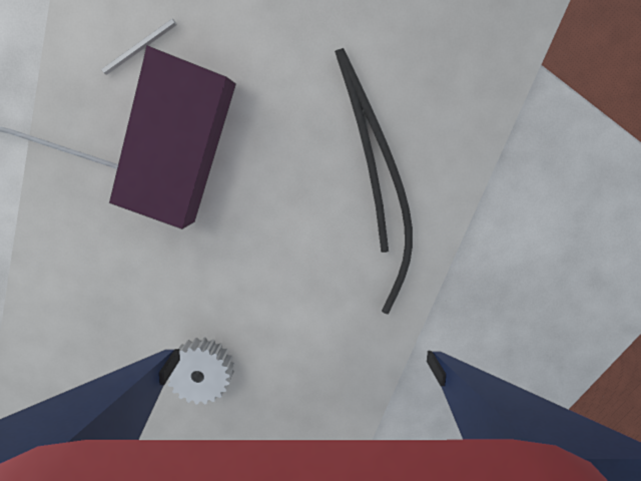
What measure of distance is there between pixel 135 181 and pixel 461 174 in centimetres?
20.3

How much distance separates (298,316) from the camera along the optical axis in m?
0.269

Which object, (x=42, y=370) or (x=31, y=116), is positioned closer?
(x=31, y=116)

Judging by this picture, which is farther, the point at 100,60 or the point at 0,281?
the point at 0,281

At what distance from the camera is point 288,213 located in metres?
0.252

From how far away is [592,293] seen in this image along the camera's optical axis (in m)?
0.266

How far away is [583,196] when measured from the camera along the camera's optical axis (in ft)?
0.820

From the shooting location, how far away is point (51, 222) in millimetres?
254

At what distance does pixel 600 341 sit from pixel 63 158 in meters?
0.395

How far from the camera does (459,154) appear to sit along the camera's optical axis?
241mm

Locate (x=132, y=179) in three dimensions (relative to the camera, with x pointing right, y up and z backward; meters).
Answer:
(-0.112, 0.036, -0.223)

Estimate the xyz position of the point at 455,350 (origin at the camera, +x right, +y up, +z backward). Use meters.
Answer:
(0.100, -0.081, -0.278)

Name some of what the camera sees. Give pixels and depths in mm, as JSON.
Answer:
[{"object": "gear", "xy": [205, 362], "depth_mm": 262}, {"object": "block", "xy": [170, 138], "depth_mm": 217}]

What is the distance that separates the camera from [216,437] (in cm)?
29.5

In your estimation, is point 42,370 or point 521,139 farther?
point 42,370

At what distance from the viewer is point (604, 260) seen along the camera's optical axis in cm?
26.0

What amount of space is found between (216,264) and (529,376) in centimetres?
24.6

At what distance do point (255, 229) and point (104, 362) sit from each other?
0.508 ft
